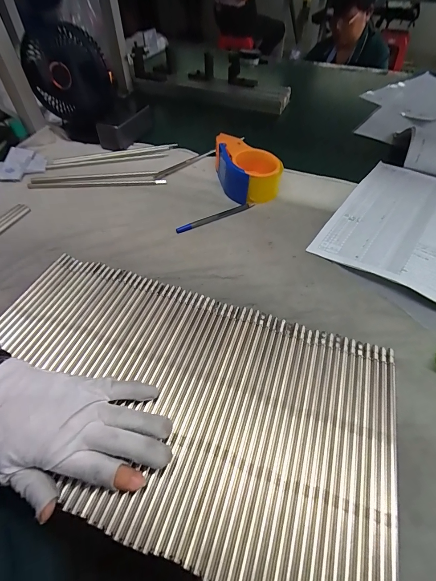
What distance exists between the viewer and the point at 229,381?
31.5cm

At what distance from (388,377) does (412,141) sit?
0.465m

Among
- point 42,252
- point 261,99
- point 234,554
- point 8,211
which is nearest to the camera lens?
point 234,554

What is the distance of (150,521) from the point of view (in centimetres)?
24.0

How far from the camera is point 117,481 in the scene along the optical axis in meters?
0.241

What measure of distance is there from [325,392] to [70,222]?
1.461 feet

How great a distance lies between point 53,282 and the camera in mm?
399

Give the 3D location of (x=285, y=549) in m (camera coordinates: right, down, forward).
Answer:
(0.051, 0.194, 0.230)

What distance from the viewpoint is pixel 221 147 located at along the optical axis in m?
0.546

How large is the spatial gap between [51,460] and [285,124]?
1.510 m

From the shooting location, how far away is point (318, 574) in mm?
221

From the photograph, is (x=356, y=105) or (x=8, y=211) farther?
(x=356, y=105)

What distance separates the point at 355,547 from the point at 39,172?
711 millimetres

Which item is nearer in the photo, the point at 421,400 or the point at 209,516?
the point at 209,516

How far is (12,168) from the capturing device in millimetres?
586

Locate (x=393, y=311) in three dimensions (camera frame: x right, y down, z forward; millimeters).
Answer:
(217, 25, 375)

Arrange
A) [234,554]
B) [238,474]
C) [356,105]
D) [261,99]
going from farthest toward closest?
[356,105] > [261,99] > [238,474] > [234,554]

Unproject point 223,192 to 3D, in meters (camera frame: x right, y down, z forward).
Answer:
(0.010, -0.175, 0.542)

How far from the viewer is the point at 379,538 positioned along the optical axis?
9.18 inches

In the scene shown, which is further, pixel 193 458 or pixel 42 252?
pixel 42 252

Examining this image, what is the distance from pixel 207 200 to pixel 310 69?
953 mm

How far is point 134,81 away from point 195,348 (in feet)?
2.891

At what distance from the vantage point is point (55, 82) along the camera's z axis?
0.585 metres
